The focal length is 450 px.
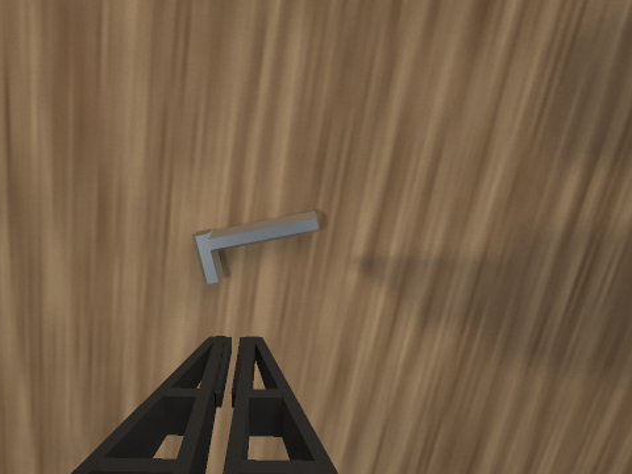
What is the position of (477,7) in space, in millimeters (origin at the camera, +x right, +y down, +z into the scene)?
(56, -81, 164)

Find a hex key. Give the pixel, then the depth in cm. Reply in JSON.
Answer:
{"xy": [246, 236], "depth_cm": 17.1}

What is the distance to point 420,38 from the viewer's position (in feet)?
0.540

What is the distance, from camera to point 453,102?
0.565 feet

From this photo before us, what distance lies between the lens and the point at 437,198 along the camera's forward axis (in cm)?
18.2

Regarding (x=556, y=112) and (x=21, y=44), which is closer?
(x=21, y=44)

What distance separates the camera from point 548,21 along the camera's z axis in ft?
0.551

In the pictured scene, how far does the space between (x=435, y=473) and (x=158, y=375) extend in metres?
0.141

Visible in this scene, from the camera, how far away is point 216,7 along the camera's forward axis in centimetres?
15.4

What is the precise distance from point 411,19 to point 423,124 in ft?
0.122

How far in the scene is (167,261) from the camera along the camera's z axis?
0.584ft

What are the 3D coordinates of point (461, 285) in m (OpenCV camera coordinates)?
(0.061, 0.020, 0.195)

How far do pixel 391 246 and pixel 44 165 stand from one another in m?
0.140

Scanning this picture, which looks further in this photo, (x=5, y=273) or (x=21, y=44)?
(x=5, y=273)

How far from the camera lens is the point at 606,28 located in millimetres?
171

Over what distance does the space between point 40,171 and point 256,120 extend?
0.085 m

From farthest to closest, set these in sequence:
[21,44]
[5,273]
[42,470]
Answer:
[42,470]
[5,273]
[21,44]

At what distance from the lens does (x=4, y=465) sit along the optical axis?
19.8 cm
